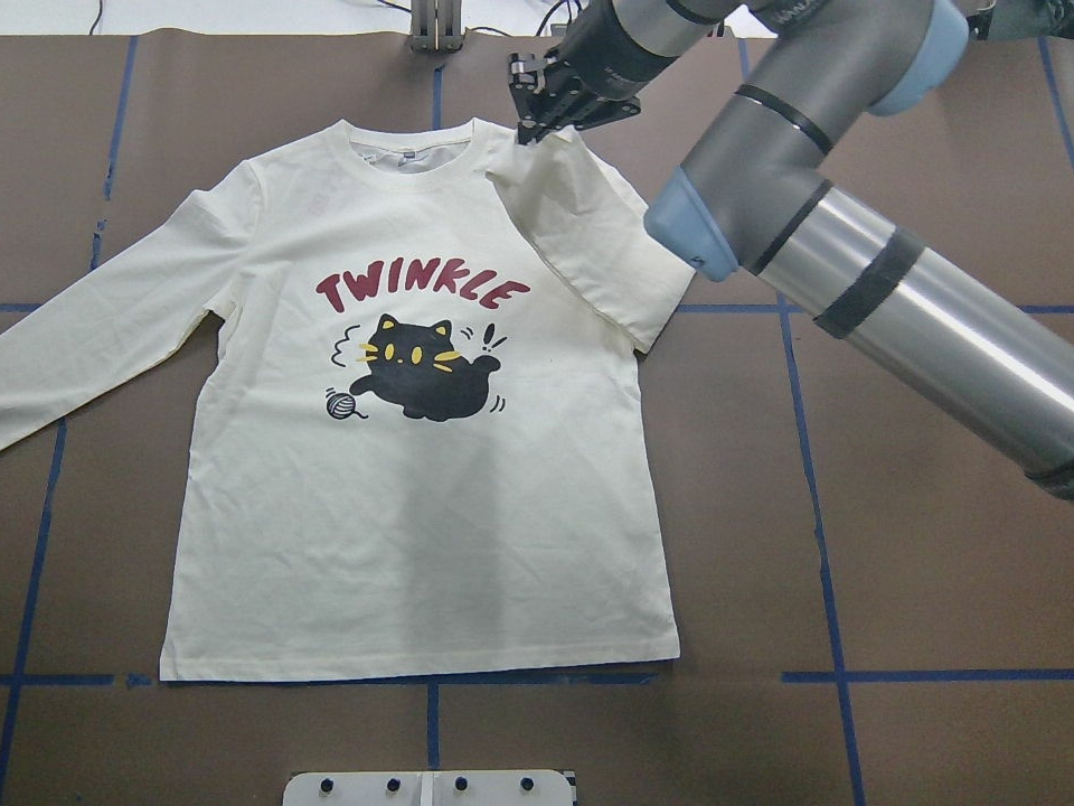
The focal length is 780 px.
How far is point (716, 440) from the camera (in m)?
0.848
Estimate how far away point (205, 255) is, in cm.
90.9
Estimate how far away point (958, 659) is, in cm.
76.7
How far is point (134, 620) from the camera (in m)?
0.770
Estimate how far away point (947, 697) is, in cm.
75.9
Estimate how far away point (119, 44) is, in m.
1.029
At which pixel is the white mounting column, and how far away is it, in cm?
(495, 787), 70.9 cm
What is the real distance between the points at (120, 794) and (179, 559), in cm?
21.6
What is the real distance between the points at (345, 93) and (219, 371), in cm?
41.4
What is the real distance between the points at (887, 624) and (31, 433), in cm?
90.5
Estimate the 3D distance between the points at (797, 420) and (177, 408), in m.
0.676
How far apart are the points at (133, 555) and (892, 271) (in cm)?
71.2
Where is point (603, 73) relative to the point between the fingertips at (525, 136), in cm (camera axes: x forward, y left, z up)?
-14.8, -4.4, -0.4
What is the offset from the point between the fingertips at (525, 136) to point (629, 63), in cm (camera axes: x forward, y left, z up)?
-16.4, -6.0, -0.4
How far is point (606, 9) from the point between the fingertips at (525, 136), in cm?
18.6
